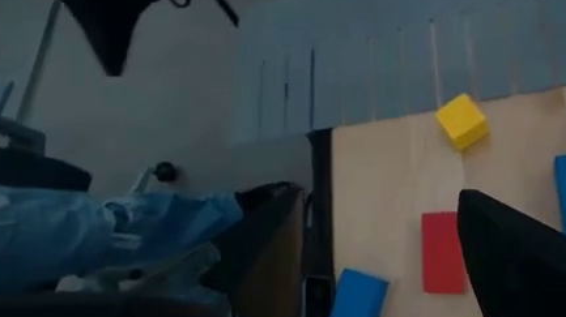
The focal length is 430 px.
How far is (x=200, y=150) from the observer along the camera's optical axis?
4.814 feet

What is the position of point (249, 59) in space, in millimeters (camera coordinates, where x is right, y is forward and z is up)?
(-38, 491, 115)

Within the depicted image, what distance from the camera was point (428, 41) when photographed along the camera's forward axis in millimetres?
381

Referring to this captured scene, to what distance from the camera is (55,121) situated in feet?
6.391

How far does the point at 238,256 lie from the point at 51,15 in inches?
102.65

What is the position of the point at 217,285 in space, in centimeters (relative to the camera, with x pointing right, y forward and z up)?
(-0.9, 6.3, -1.8)

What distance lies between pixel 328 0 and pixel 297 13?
1.56 inches

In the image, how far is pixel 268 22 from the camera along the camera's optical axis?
494 mm

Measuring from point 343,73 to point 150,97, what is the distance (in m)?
1.397

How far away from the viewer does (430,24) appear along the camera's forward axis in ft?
1.264

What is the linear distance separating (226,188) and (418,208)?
105.4cm

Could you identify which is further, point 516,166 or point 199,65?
point 199,65

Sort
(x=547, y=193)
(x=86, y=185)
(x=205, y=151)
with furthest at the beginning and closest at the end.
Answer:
1. (x=205, y=151)
2. (x=86, y=185)
3. (x=547, y=193)

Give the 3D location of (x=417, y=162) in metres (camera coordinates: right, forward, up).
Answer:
(0.115, 0.352, -0.003)

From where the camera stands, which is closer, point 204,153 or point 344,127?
point 344,127

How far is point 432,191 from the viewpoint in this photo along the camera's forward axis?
0.338m

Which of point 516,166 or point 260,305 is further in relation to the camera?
point 516,166

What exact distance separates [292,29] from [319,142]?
148 millimetres

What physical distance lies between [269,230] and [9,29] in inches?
111.56

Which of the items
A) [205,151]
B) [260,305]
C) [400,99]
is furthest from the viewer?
[205,151]

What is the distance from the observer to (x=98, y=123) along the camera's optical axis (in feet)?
5.896

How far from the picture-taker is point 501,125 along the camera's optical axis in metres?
0.324

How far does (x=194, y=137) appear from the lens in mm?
1500
